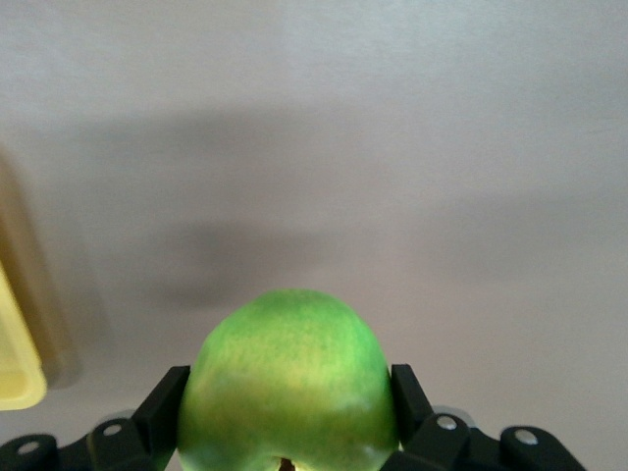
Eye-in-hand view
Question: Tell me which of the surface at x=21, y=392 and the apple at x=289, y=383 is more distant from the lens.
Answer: The surface at x=21, y=392.

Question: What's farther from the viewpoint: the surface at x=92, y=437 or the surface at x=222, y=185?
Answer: The surface at x=222, y=185.

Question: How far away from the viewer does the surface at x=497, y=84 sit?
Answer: 28.7 centimeters.

